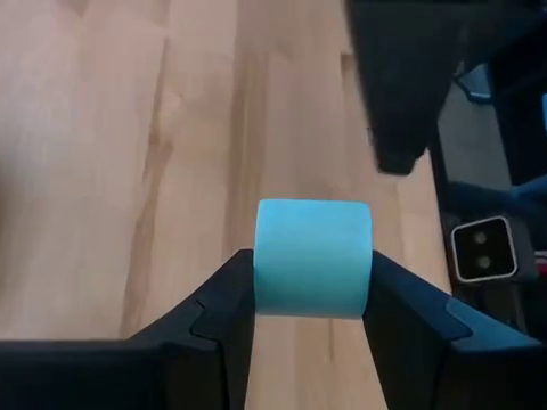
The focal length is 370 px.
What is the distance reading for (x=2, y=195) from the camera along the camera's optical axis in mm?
166

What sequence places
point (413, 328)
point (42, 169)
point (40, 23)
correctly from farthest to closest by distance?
point (40, 23) > point (42, 169) > point (413, 328)

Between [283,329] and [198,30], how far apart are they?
0.20 m

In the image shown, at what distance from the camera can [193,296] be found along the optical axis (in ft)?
0.25

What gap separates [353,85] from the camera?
0.31 metres

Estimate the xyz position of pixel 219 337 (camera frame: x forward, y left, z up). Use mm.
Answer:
(61, 9, -22)

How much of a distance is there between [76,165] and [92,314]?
0.07 meters

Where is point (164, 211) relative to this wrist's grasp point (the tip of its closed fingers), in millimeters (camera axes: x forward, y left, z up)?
(89, 68, 17)

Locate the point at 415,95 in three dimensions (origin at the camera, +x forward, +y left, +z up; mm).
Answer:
(89, -34, 26)

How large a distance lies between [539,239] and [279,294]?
0.77m

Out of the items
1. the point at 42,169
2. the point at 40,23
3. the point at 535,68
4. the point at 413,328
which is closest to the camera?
the point at 413,328

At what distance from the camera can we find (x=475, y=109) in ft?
7.09

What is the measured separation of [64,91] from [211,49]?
10.0cm

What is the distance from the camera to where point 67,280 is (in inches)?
6.56

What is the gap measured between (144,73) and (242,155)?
76 millimetres

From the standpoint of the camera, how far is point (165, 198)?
0.660ft

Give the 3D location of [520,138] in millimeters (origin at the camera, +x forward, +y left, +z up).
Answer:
(2120, -1422, 384)

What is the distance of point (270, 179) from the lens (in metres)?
0.24

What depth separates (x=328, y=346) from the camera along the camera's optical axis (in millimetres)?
216

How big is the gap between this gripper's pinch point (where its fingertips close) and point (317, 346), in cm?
12.1

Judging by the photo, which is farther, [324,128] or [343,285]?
[324,128]

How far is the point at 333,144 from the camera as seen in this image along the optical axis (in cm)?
27.4

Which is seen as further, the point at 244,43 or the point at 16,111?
the point at 244,43

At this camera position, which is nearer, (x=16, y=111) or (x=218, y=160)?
(x=16, y=111)

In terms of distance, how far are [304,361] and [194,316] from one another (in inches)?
6.22

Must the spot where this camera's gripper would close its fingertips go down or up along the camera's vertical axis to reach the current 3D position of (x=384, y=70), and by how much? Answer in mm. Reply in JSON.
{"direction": "up", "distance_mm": 53}

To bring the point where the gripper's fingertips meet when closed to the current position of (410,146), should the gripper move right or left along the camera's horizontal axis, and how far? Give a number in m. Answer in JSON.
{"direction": "right", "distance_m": 0.024}
